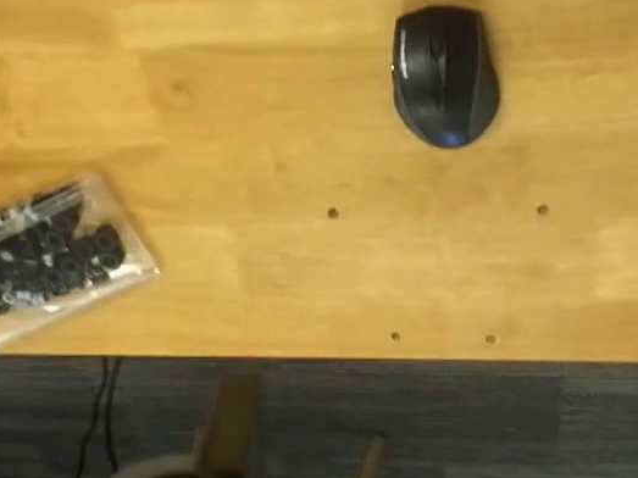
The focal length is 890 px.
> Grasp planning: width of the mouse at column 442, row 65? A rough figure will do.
Maybe 7 cm.
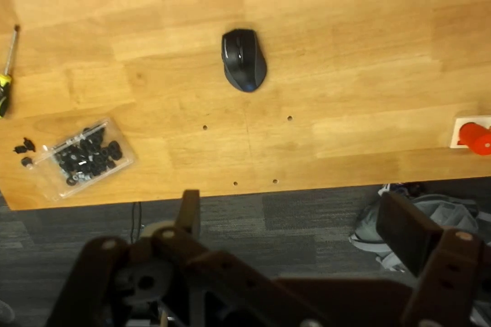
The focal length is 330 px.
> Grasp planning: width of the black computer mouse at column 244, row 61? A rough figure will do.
Maybe 7 cm.
